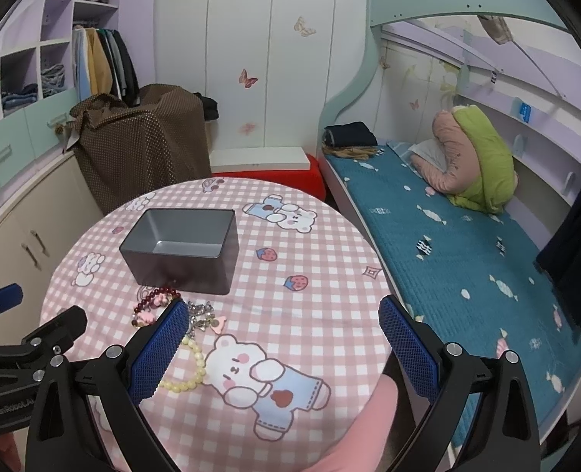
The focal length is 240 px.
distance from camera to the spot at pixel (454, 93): 135.8 centimeters
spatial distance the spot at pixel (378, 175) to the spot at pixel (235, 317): 122.7 centimeters
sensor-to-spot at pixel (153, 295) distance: 25.9 centimeters
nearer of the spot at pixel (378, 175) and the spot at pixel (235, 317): the spot at pixel (235, 317)
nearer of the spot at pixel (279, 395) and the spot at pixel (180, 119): the spot at pixel (279, 395)
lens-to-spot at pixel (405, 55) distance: 118.8 centimeters
